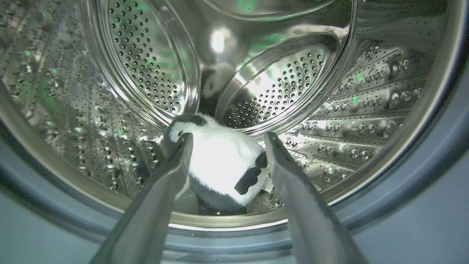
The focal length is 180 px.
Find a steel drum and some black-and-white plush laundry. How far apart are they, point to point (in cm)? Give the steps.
Steel drum: at (347, 106), depth ≈ 33.7 cm
Black-and-white plush laundry: at (220, 165), depth ≈ 28.8 cm
Gap in the image plane ≈ 26.1 cm
Depth gap = 33.7 − 28.8 = 4.9 cm
Distance = √(gap in the image plane² + depth gap²) = √(26.1² + 4.9²) = 26.6 cm
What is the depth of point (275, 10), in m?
0.345
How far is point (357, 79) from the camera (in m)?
0.331
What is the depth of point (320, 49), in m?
0.389
